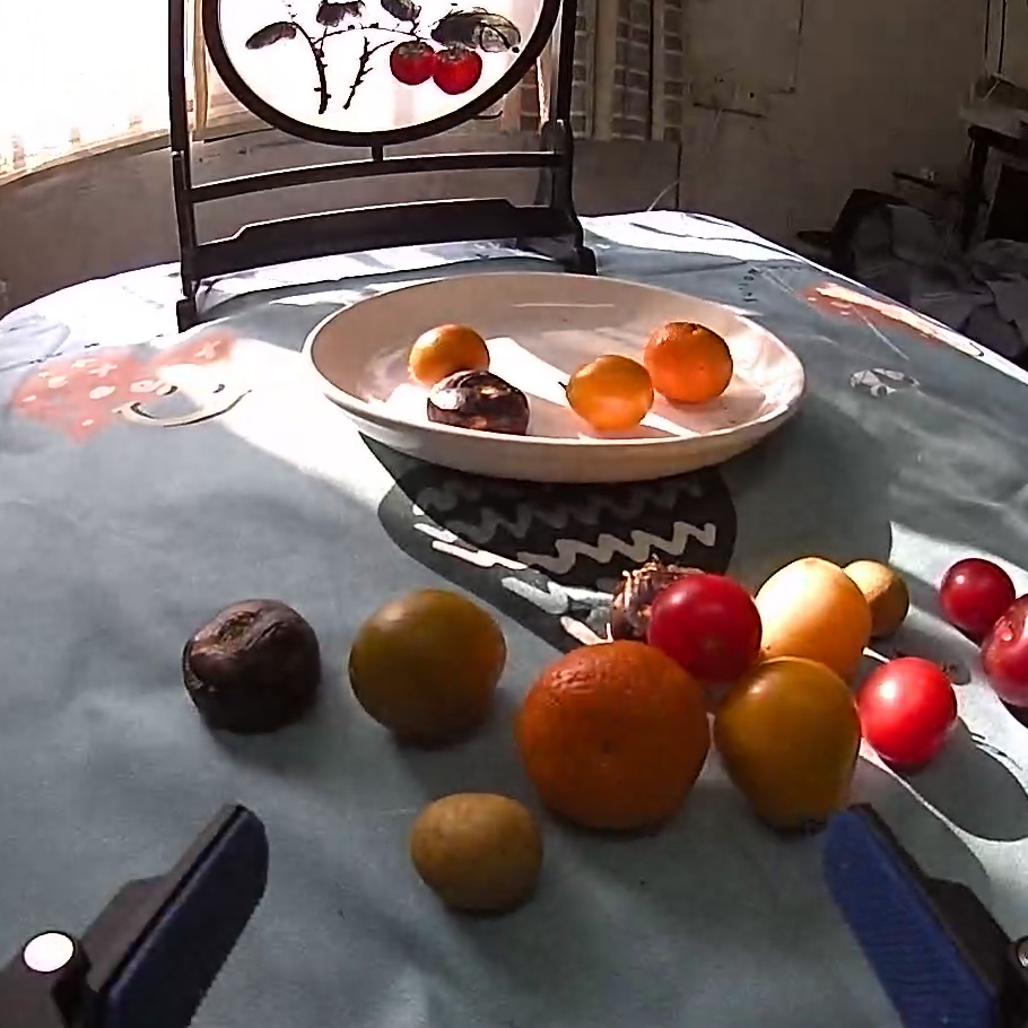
Moving from the small brownish-yellow fruit at (477, 850) to the dark wrinkled fruit at (251, 665), does the horizontal pixel coordinate increase? Answer: No.
Suppose a pointer is wrongly resting on the dark wrinkled fruit at (251, 665) instead of the small brownish-yellow fruit at (477, 850). To fix it, should it slide right or left in the picture? Answer: Right.
